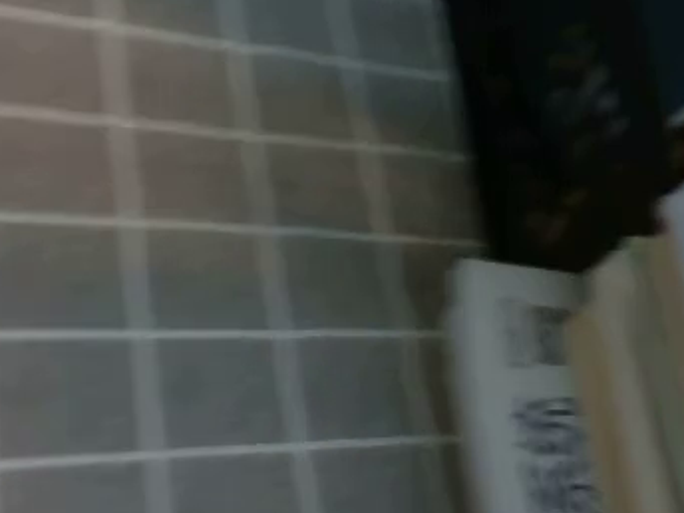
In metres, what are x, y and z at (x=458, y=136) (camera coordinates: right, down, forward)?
(0.049, -0.050, 0.501)

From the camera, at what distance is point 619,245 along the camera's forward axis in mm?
415

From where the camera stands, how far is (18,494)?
1.126 ft

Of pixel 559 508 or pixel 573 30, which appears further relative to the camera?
pixel 573 30

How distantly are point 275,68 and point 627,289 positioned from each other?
187 mm

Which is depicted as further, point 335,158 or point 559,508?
point 335,158

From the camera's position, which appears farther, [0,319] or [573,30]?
[573,30]

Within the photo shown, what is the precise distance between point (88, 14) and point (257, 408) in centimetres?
16.1

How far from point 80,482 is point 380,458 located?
10.2cm

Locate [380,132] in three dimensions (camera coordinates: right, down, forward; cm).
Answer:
(1.6, -5.0, 48.1)

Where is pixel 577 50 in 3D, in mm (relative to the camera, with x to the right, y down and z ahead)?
(88, -77, 445)

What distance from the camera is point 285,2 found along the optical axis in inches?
19.43

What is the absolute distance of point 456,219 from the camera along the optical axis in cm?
47.5

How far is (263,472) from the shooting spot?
380 mm

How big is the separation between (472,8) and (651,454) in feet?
0.81

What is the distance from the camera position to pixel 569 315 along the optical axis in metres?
0.39

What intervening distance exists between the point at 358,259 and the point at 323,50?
9.8 centimetres

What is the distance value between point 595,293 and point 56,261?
16.9cm

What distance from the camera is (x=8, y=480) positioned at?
344 millimetres

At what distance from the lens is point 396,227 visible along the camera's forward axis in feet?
1.51

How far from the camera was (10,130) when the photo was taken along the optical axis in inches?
15.92
